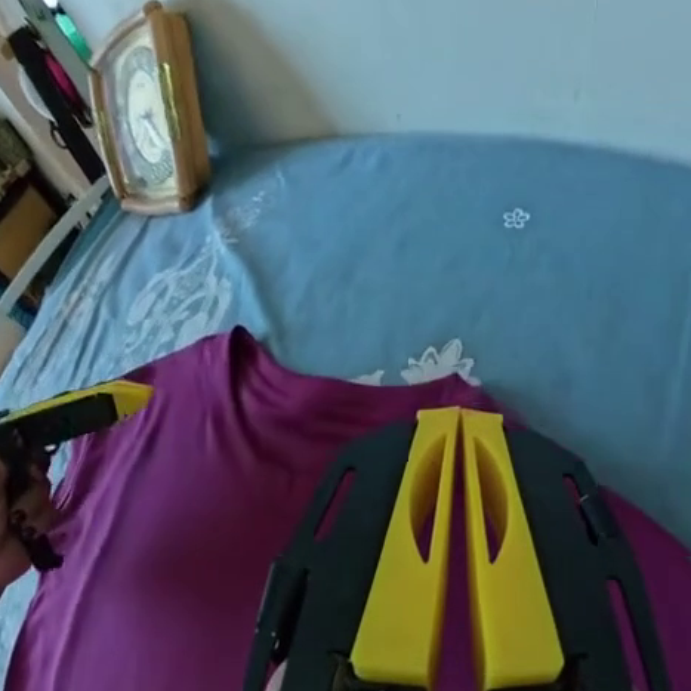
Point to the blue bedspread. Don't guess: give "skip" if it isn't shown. (662, 298)
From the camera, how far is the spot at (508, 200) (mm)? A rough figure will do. 517
